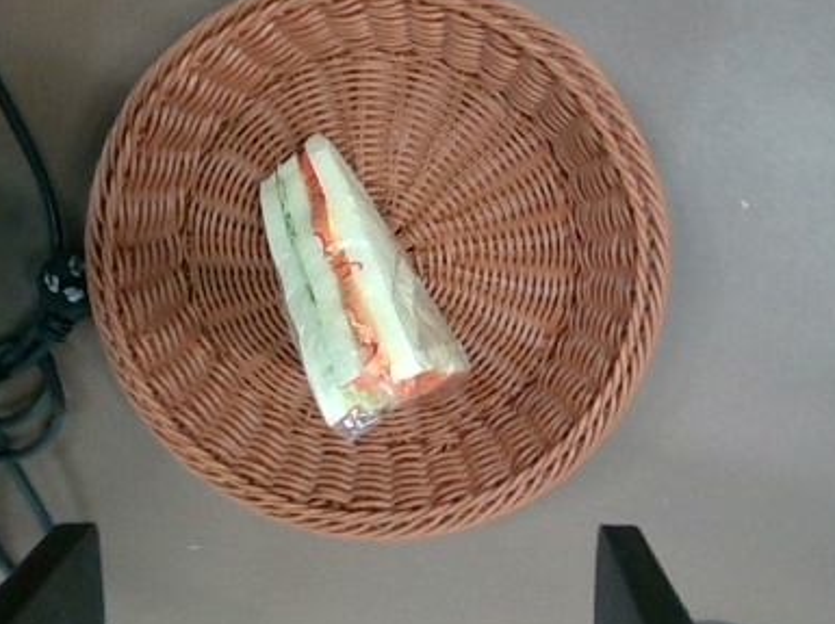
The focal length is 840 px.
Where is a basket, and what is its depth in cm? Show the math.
Pixel: (575, 105)
Endpoints: (85, 254), (666, 254)
Apparent span = 666 − 85 = 581 px
Physical span ≈ 29.1 cm
Distance from the camera = focal length × physical span ÷ apparent span = 840 × 29.1 ÷ 581 = 42.1 cm
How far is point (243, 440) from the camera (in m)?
0.464
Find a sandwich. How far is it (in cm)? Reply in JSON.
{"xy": [352, 295], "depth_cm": 37.7}
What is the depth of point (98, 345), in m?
0.497
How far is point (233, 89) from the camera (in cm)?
43.9
